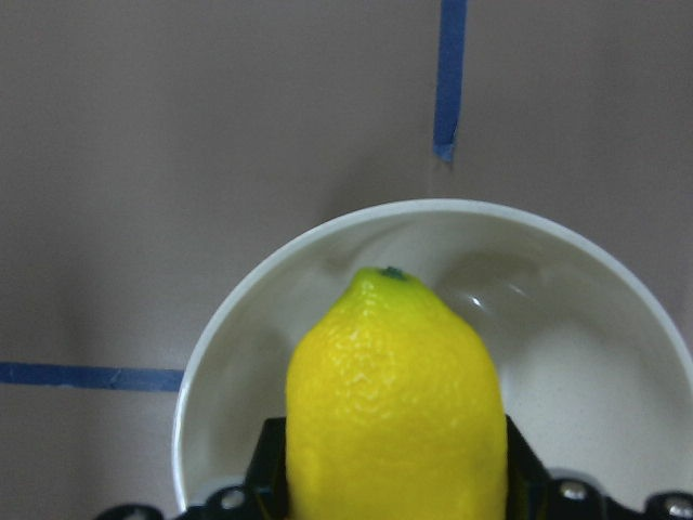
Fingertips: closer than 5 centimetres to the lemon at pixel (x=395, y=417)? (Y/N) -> Y
